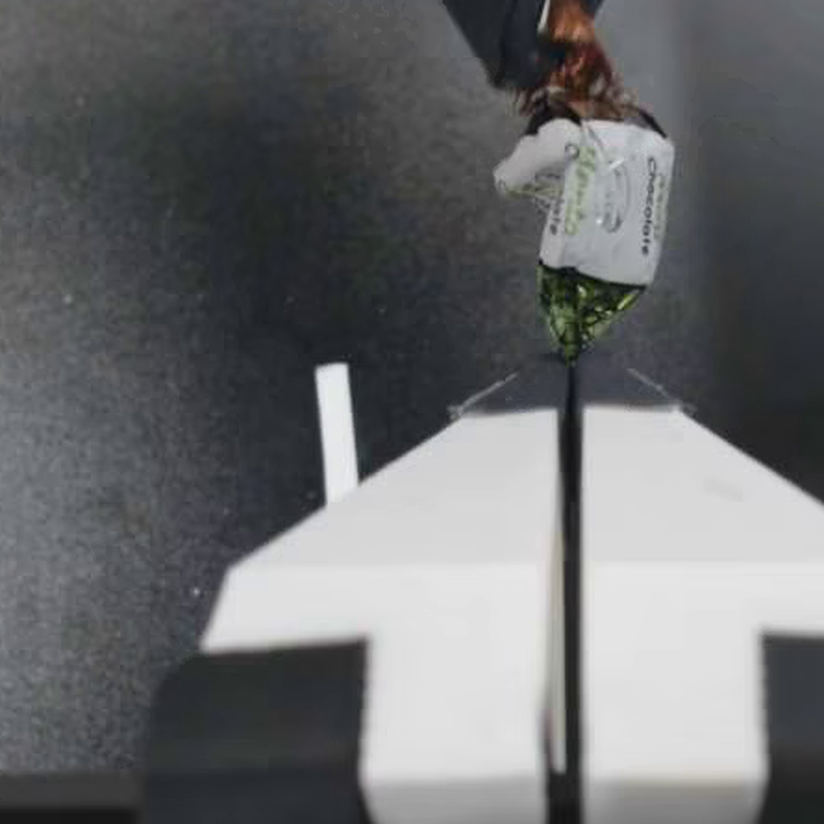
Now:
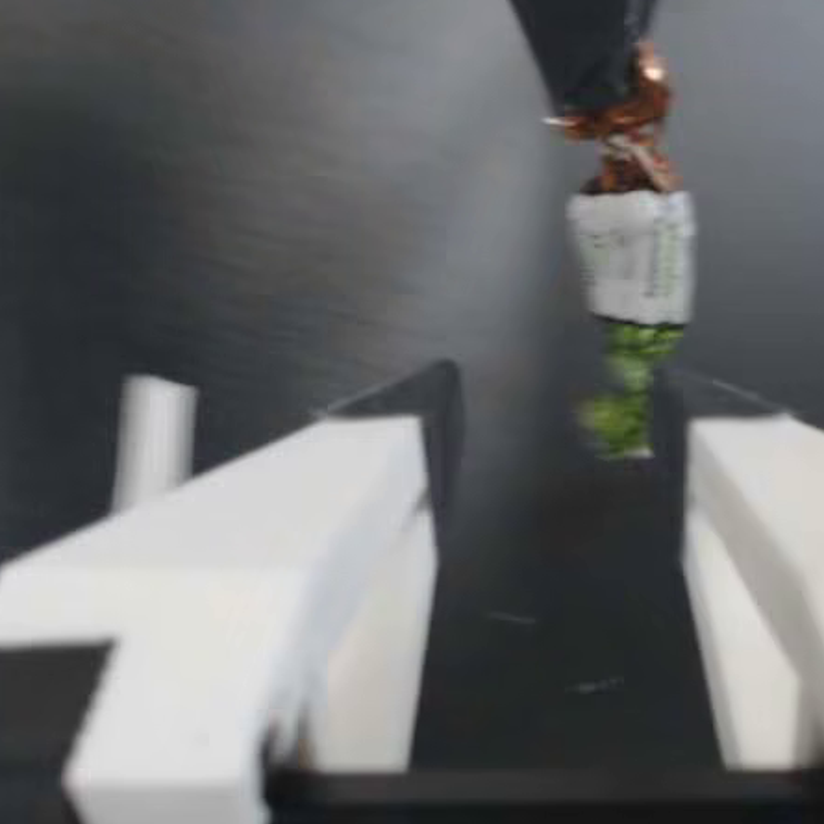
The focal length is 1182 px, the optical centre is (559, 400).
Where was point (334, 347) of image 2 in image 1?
[494, 300]
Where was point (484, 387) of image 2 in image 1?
[655, 317]
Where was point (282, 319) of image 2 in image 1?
[438, 280]
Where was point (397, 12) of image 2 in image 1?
out of view
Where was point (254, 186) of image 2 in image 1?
[392, 147]
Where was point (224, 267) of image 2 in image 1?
[374, 236]
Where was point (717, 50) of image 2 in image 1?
out of view
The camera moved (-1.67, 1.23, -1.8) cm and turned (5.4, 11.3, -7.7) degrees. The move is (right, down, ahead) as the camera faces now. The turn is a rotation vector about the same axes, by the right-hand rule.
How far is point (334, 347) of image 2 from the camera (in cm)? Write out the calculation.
Same point in image 1: (494, 300)
Lens distortion: small
Without the rotation = (494, 300) rotated by (-5.4, -11.3, 7.7) degrees = (263, 386)
Parallax in x = 263 - 334 = -71 px
Pixels from centre = 263 - 559 = -296 px
Depth = (focal length * move right - pixels from centre * move ahead) / parallax = (1182 * (-1.67) - (-296) * (-1.8)) / (-71) = (-1973.94 - 532.8) / (-71) = -2506.74 / (-71) = 35.3 cm
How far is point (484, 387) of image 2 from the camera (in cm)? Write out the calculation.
Same point in image 1: (655, 317)
Lens distortion: small
Without the rotation = (655, 317) rotated by (-5.4, -11.3, 7.7) degrees = (424, 426)
Parallax in x = 424 - 484 = -60 px
Pixels from centre = 424 - 559 = -135 px
Depth = (focal length * move right - pixels from centre * move ahead) / parallax = (1182 * (-1.67) - (-135) * (-1.8)) / (-60) = (-1973.94 - 243) / (-60) = -2216.94 / (-60) = 36.9 cm
